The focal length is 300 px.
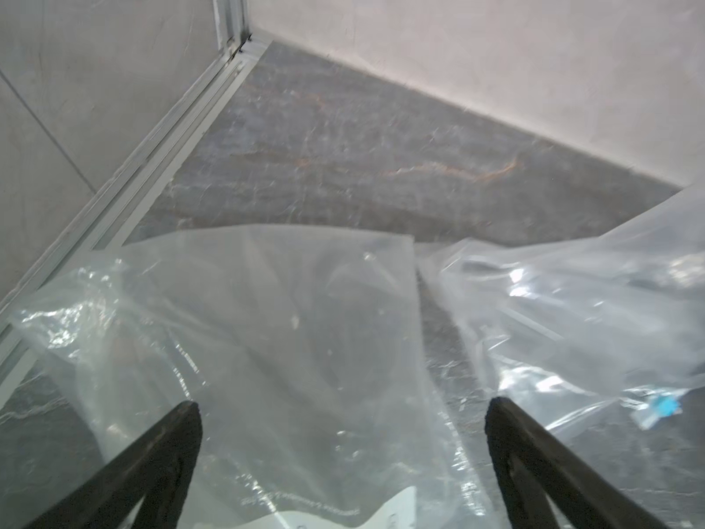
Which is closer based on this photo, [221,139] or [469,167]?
[221,139]

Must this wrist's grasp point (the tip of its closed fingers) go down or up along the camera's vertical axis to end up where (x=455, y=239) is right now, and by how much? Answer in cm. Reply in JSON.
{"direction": "up", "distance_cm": 7.1}

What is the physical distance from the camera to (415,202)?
0.31 meters

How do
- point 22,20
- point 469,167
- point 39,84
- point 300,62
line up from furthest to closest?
point 300,62 > point 469,167 > point 39,84 > point 22,20

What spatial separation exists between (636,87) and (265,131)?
453mm

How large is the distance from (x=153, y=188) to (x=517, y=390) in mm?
353

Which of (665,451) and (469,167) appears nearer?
(665,451)

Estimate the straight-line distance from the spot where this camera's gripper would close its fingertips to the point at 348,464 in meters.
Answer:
0.13

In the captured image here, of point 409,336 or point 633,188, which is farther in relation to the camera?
point 633,188

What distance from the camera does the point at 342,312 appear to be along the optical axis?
0.24m

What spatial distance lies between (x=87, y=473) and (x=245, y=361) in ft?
0.33

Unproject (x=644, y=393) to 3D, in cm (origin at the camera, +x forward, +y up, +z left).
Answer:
(26.8, -10.4, -25.2)

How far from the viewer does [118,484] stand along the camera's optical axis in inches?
2.52

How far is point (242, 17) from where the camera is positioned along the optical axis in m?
0.40

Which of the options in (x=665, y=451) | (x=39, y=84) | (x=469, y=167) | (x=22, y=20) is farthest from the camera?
(x=469, y=167)

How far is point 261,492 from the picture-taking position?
0.607ft

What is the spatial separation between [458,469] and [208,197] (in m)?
0.28

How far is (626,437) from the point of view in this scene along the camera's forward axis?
24.8 cm

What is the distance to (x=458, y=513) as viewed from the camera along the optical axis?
0.20 metres

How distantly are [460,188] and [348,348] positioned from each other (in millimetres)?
211

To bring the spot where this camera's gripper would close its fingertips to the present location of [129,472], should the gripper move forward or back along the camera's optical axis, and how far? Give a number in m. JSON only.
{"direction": "back", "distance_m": 0.030}

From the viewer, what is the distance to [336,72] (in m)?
0.38

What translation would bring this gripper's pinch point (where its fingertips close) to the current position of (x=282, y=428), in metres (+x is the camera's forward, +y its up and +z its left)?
(0.104, -0.056, 0.044)

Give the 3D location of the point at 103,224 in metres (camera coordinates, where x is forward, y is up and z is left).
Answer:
(0.259, 0.034, 0.226)

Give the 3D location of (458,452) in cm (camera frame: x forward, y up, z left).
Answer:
(21.8, -12.4, -7.5)

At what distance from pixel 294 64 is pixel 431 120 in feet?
0.62

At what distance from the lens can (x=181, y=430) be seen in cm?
8.6
